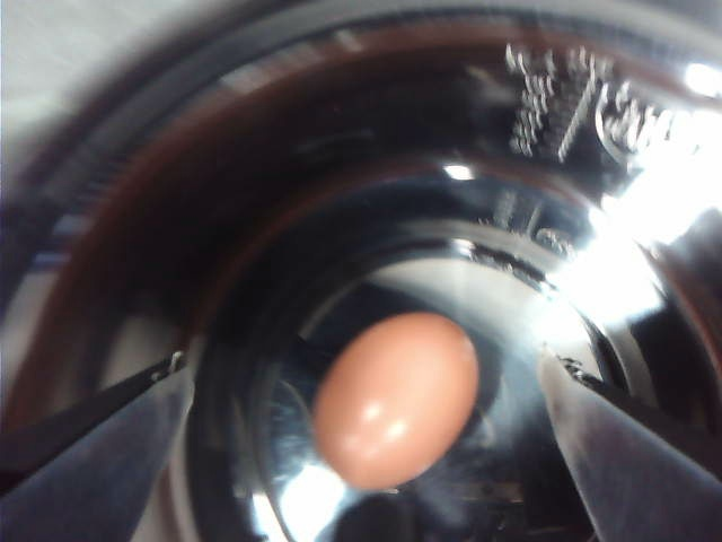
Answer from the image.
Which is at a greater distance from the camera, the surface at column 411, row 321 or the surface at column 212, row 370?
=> surface at column 212, row 370
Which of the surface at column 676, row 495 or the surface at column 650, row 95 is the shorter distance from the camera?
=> surface at column 676, row 495
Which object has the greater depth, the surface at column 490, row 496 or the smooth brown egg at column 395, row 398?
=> surface at column 490, row 496
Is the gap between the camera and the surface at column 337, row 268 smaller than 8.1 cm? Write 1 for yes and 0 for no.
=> 0
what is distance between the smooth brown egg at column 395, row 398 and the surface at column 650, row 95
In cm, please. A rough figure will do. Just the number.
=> 10
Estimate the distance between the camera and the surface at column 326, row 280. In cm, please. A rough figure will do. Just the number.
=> 20
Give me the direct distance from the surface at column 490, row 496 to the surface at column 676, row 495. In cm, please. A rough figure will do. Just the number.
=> 11
